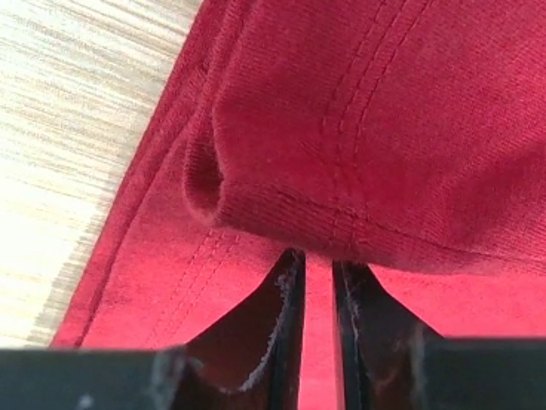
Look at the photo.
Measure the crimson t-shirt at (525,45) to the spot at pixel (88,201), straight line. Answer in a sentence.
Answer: The distance separating the crimson t-shirt at (525,45) and the spot at pixel (88,201) is roughly 9.9 centimeters.
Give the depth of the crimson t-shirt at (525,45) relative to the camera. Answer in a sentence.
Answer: From the lens, the crimson t-shirt at (525,45) is about 9.9 centimeters away.
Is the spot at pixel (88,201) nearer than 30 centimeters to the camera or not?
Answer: yes
